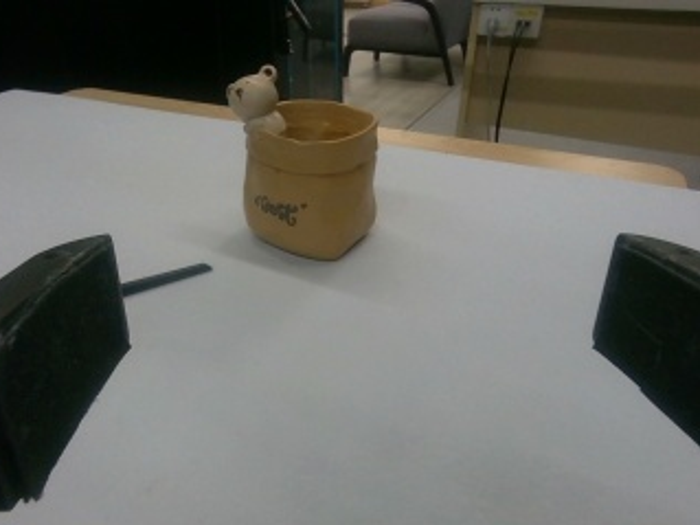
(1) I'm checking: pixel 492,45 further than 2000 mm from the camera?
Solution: Nope
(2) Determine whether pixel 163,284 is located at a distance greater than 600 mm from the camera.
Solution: Nope
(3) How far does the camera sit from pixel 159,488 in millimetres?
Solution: 171 mm
